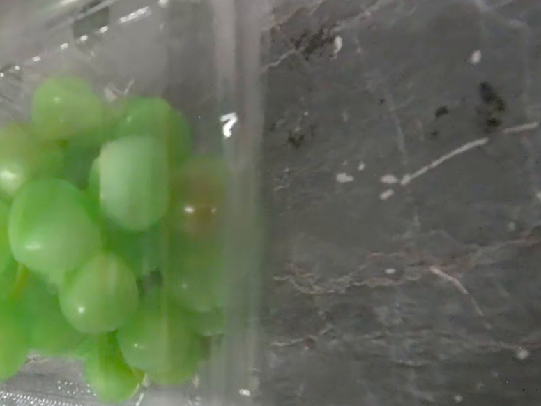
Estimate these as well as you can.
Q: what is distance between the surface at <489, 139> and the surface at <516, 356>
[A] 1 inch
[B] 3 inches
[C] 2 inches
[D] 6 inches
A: C
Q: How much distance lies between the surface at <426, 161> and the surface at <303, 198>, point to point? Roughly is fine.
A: 1 inch
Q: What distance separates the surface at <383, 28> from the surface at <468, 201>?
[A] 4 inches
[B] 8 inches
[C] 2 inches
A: C
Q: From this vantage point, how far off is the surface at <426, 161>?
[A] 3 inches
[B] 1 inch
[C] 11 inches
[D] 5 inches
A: D
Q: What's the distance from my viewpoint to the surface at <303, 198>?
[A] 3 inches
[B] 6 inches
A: B
